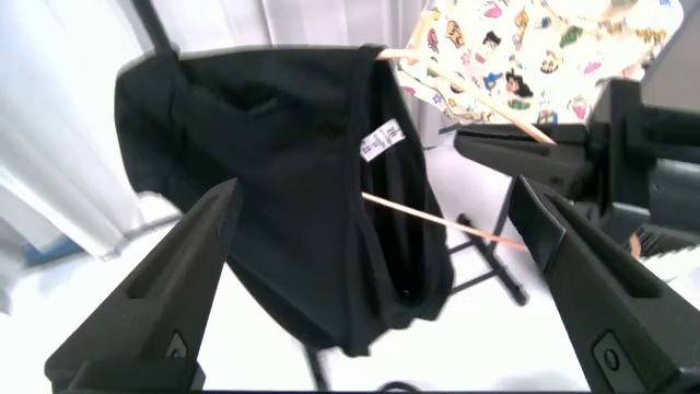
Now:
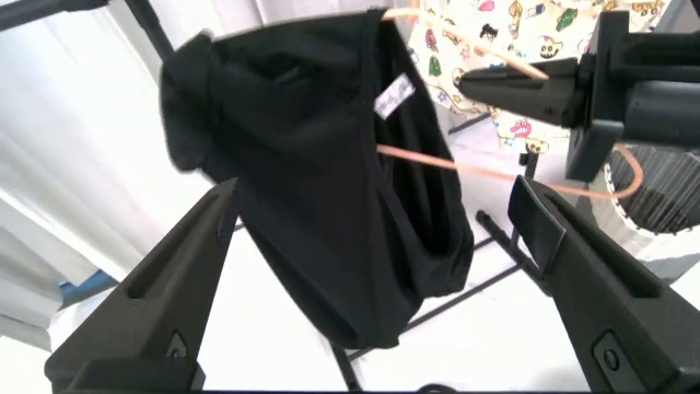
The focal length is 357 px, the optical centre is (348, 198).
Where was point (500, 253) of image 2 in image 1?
[476, 258]
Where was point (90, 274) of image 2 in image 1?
[52, 237]
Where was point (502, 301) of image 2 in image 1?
[473, 306]
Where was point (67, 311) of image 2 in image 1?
[31, 275]
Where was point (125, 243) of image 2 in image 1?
[94, 211]
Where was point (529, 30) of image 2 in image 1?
[533, 42]
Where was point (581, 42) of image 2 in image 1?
[582, 63]
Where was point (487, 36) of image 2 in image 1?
[490, 43]
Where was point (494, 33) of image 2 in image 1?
[497, 41]
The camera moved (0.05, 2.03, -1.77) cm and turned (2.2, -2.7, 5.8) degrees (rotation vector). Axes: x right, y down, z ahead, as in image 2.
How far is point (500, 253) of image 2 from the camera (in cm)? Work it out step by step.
In image 1: (476, 258)
Lens distortion: small
Corrected for the turn = (476, 258) rotated by (-2.2, 2.7, -5.8) degrees = (503, 259)
Shift in y = 259 - 253 = 6 px, too small to triangulate
Estimated depth: about 133.6 cm
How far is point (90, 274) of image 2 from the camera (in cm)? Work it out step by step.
In image 1: (52, 237)
Lens distortion: small
Corrected for the turn = (52, 237) rotated by (-2.2, 2.7, -5.8) degrees = (83, 277)
Shift in x = 83 - 90 = -7 px, too small to triangulate
Estimated depth: about 150.8 cm
